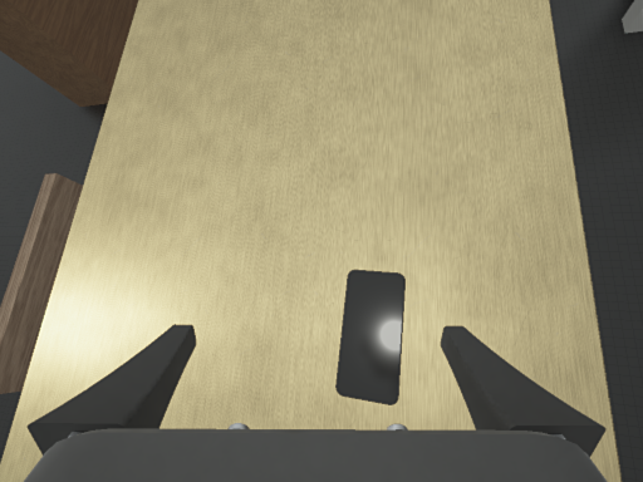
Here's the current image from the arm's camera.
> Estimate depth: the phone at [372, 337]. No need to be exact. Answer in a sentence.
The picture puts the phone at [372, 337] at a depth of 0.38 metres.
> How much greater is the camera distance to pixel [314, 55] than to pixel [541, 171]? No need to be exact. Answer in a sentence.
Pixel [314, 55] is farther from the camera than pixel [541, 171] by 0.14 metres.
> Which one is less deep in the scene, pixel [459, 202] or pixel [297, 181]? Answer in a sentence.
Of pixel [459, 202] and pixel [297, 181], the shallower in depth is pixel [459, 202].
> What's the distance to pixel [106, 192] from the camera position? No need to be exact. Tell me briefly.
The camera sees pixel [106, 192] at a depth of 0.56 metres.
